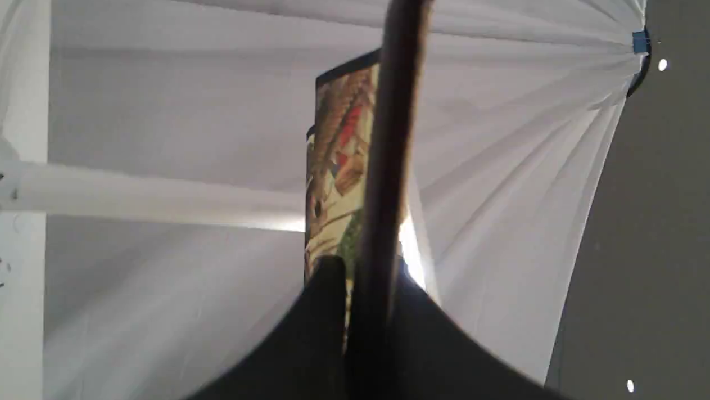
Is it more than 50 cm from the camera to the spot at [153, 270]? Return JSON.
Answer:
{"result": true}
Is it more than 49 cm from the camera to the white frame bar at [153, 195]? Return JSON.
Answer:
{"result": false}
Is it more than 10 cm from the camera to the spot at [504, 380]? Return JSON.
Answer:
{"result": false}
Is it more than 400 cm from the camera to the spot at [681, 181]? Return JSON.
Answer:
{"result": false}
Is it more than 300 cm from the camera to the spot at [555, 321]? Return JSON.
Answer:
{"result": false}
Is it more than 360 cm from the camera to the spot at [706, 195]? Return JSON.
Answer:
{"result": false}
